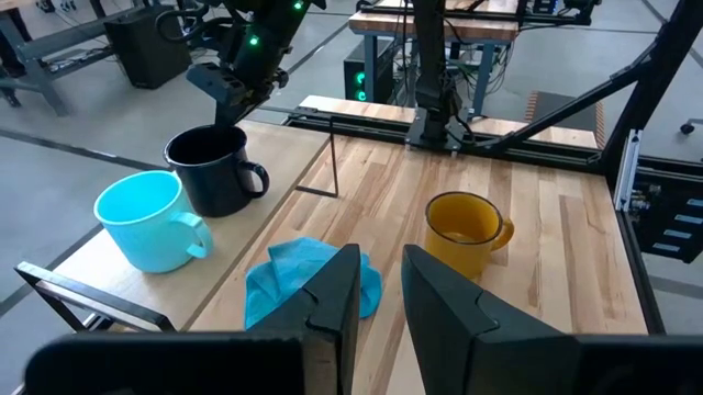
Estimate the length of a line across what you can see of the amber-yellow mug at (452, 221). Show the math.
True size ≈ 11.5 cm
Opposite edges: (429, 202), (490, 252)
Size in pixels = √((490 − 429)² + (252 − 202)²) = 79 px
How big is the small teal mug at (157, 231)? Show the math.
True size ≈ 11.4 cm
Opposite edges: (125, 177), (178, 266)
Size in pixels = √((178 − 125)² + (266 − 177)²) = 104 px
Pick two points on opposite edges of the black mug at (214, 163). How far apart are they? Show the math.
True size ≈ 12.3 cm
Opposite edges: (195, 129), (241, 209)
Size in pixels = √((241 − 195)² + (209 − 129)²) = 92 px
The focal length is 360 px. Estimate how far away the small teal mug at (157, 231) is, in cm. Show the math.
Depth = focal length × true size / size in pixels = 360 × 11.4 / 104 = 39.5 cm
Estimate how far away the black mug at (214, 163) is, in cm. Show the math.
Depth = focal length × true size / size in pixels = 360 × 12.3 / 92 = 48.1 cm
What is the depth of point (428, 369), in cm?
8.2
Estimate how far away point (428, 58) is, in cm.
69.0
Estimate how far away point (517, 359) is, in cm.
4.7
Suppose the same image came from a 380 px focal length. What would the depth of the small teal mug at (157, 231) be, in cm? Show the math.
Depth = focal length × true size / size in pixels = 380 × 11.4 / 104 = 41.7 cm
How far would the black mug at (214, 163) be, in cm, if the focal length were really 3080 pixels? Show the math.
Depth = focal length × true size / size in pixels = 3080 × 12.3 / 92 = 411.8 cm
